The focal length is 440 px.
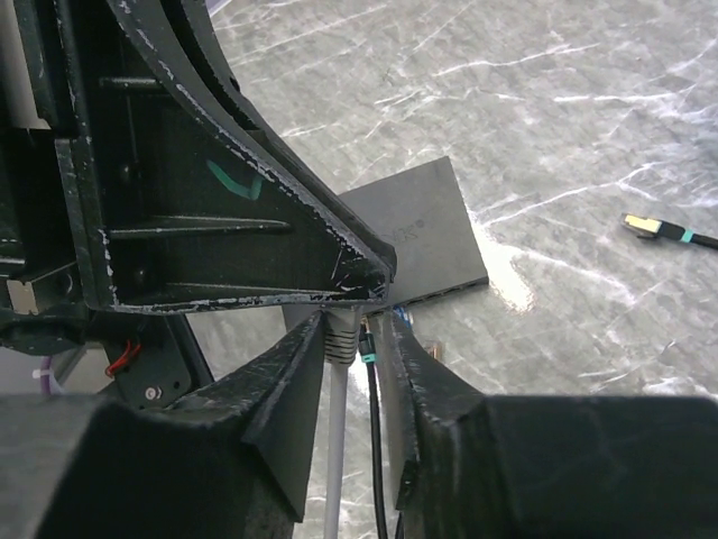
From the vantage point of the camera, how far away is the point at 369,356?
330mm

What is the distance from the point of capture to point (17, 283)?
10.9cm

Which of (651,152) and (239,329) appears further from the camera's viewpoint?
(239,329)

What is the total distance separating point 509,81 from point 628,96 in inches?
3.55

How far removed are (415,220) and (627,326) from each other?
16.5 centimetres

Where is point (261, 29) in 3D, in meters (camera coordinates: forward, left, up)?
(0.448, 0.108, 0.242)

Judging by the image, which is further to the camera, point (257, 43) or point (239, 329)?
point (257, 43)

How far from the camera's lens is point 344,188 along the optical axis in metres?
0.384

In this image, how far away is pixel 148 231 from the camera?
123mm

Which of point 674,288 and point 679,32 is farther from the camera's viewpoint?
point 679,32

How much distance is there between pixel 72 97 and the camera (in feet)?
0.349

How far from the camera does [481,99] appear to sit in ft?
1.204

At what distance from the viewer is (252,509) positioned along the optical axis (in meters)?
0.070

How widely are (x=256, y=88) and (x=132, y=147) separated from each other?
0.345 meters

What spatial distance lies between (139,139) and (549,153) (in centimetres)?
30.5

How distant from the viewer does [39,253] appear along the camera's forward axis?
4.53 inches

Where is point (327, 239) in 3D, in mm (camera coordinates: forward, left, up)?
(132, 12, 8)

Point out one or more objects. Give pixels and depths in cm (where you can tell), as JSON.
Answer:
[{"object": "plug", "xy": [340, 338], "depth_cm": 15.1}, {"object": "thin black cable", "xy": [376, 450]}]
